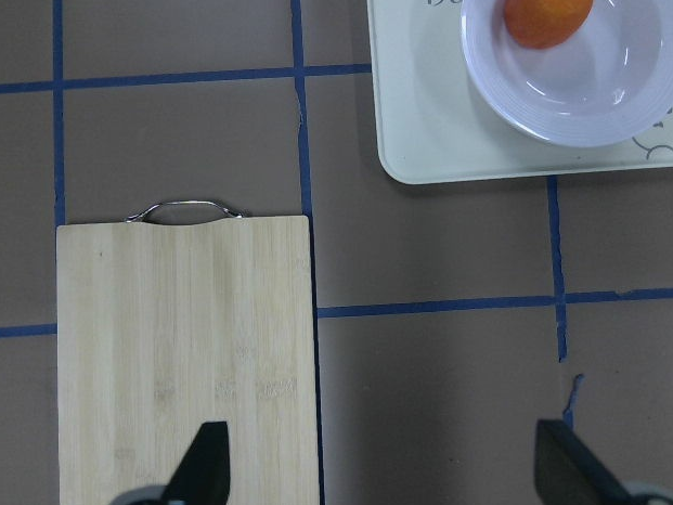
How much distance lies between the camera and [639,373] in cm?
47.5

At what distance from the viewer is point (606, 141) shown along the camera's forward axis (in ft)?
1.524

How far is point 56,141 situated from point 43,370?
0.222 metres

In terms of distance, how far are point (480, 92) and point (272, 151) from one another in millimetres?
204

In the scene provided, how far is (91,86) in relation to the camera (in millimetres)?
497

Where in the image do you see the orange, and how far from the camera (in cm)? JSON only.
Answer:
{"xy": [547, 15], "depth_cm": 43.5}

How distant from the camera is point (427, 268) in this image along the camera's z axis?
485mm

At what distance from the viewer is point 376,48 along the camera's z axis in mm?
495

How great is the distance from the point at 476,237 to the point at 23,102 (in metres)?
0.465

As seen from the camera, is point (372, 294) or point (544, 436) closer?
point (544, 436)

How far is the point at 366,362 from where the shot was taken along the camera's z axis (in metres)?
0.480

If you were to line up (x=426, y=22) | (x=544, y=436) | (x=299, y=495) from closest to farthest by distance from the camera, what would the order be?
(x=544, y=436)
(x=299, y=495)
(x=426, y=22)

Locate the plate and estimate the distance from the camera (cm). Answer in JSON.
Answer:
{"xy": [608, 100], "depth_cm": 49.2}

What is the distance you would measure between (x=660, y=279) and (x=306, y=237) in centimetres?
34.2

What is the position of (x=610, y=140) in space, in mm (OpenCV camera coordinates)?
(255, -104, 465)

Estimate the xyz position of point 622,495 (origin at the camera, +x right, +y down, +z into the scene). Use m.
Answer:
(0.064, 0.054, 0.111)

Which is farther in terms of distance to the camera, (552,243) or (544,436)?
(552,243)

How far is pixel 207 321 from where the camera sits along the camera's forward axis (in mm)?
473

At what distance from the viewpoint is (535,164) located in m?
0.488
